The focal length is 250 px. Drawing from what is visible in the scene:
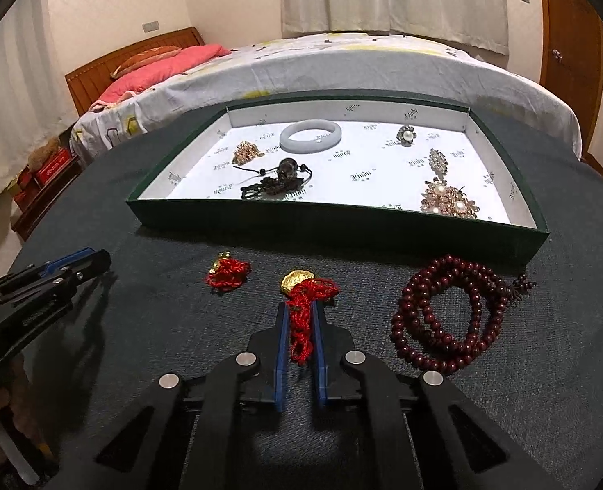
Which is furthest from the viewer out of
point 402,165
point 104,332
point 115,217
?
point 115,217

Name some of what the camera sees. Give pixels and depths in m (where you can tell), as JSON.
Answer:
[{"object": "red knotted cord", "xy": [302, 325]}, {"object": "pale smooth bangle", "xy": [310, 135]}, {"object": "gold charm", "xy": [294, 281], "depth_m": 0.142}, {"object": "shallow dark green tray", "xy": [338, 223], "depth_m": 0.141}, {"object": "dark corded pendant", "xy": [276, 182], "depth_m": 0.194}]

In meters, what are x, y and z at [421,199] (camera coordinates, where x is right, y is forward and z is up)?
(0.093, 0.177, 0.036)

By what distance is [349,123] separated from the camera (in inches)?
11.03

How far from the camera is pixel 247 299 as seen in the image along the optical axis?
0.145 meters

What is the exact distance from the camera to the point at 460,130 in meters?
0.243

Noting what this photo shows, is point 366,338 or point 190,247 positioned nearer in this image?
point 366,338

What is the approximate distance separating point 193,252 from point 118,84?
4.798 ft

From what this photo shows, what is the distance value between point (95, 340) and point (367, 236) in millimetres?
213

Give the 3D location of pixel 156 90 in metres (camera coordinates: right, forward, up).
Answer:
(-0.480, 0.617, 0.514)

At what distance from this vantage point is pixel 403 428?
0.155 feet

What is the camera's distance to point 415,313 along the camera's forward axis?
11.5 centimetres

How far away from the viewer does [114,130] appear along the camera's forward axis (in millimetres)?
747

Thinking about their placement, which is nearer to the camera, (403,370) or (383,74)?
(403,370)

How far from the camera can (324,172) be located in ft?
0.707

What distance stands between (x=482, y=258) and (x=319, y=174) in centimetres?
14.8

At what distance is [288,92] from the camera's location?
49.0 centimetres

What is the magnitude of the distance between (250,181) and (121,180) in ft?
0.807
